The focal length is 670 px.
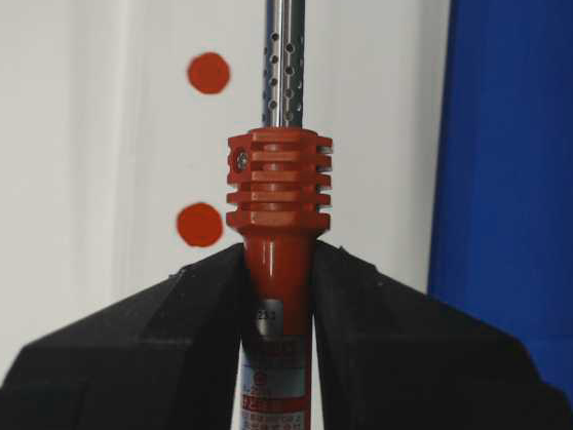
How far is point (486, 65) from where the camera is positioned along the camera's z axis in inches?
12.42

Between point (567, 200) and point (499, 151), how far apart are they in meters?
0.04

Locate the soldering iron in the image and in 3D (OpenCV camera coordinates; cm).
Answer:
(276,240), at (-0.2, 0.6, 14.6)

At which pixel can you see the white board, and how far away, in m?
(59, 127), 0.272 m

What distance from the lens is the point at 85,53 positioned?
0.891ft

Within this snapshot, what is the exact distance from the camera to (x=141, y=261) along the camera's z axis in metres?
0.28

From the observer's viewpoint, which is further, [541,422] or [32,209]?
[32,209]

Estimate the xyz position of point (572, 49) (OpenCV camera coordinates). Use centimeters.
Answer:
(13.8, -8.0, 32.6)

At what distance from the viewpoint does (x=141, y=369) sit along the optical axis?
76 millimetres

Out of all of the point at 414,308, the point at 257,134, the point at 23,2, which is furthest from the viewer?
the point at 23,2

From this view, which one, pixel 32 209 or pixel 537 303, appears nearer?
pixel 32 209

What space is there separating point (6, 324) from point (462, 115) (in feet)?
0.73

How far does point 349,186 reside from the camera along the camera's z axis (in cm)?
30.3

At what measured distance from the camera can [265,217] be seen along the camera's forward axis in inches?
5.64

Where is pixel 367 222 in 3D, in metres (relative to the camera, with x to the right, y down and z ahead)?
(0.037, 0.003, 0.307)

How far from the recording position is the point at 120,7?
10.66 inches

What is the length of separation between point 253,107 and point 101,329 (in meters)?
0.21

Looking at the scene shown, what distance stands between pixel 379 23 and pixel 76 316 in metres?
0.18

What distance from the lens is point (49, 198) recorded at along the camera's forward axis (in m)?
0.27
